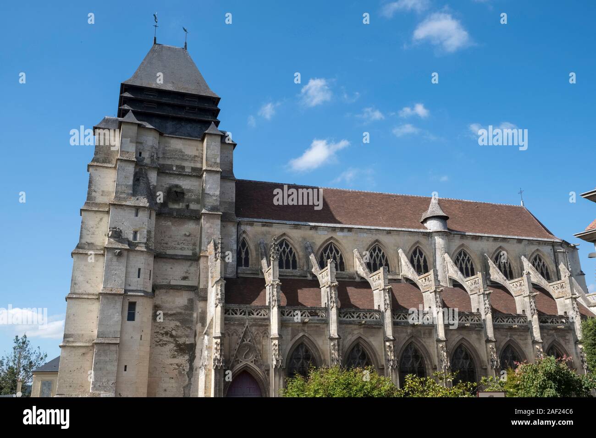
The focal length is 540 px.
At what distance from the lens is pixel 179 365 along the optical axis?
88.6 ft

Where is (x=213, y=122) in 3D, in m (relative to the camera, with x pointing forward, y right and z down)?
(33.69, -5.30, -6.07)

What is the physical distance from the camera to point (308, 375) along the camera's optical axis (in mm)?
25562

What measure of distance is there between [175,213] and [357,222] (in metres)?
11.5

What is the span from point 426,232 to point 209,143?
1492 cm

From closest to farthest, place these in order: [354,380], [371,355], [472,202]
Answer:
[354,380], [371,355], [472,202]

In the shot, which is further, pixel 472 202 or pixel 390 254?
pixel 472 202

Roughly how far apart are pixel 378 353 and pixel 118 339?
1264 centimetres

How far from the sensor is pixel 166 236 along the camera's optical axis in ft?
98.0

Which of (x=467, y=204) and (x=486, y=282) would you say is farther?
(x=467, y=204)

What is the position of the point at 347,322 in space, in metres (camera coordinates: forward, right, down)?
(26.59, 2.46, 5.11)

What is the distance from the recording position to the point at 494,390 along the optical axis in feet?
74.6

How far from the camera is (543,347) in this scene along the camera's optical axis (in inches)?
1160

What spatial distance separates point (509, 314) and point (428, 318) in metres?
5.04

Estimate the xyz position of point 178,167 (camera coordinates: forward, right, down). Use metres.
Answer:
(31.66, -7.05, -3.03)

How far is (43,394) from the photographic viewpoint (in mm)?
44969

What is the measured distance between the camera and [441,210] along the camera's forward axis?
36094 mm

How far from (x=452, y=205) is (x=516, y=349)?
1279 centimetres

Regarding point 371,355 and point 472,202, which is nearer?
point 371,355

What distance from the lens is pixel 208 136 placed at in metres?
32.0

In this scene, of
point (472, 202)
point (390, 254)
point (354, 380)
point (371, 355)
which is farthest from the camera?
point (472, 202)

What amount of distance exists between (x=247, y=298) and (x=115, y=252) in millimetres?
7123

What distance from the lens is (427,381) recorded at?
2203 cm
